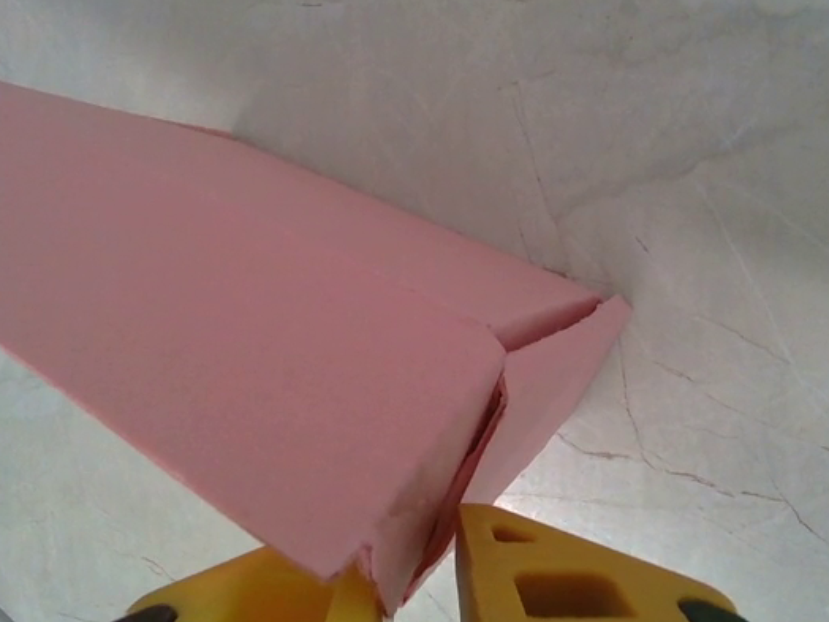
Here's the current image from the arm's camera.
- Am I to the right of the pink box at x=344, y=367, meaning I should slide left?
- yes
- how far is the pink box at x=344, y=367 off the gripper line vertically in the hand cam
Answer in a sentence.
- For the arm to point straight at the pink box at x=344, y=367, its up/down shift in the gripper's own frame is 2.8 cm up.
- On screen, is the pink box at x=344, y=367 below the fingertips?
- No.
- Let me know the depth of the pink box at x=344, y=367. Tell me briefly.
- The pink box at x=344, y=367 sits 8.4 cm from the camera.
